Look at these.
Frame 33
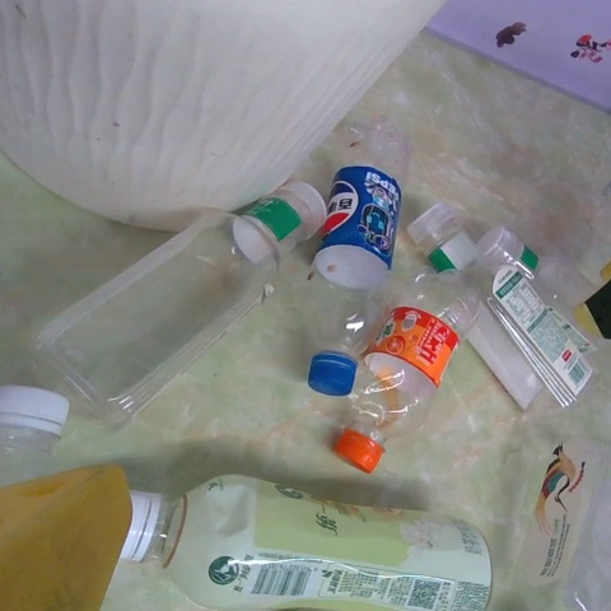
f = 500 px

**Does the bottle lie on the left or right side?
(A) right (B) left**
(B) left

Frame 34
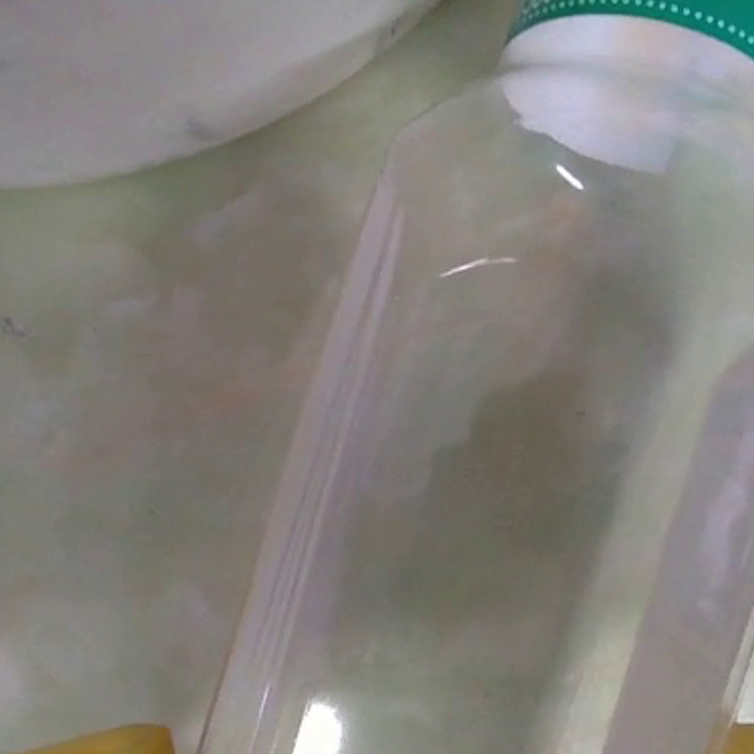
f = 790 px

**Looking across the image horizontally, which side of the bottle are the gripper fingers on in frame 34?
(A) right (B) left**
(B) left

